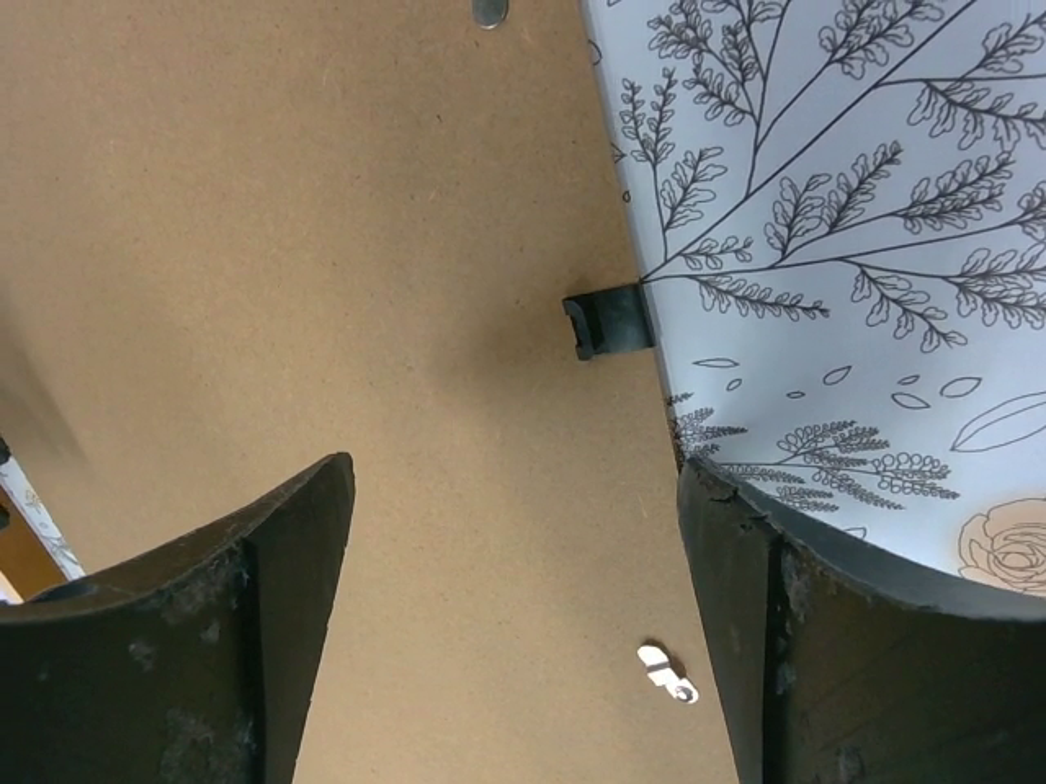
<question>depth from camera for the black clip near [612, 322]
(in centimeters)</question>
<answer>14.5 centimeters.</answer>
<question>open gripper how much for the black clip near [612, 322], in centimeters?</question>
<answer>1.7 centimeters.</answer>
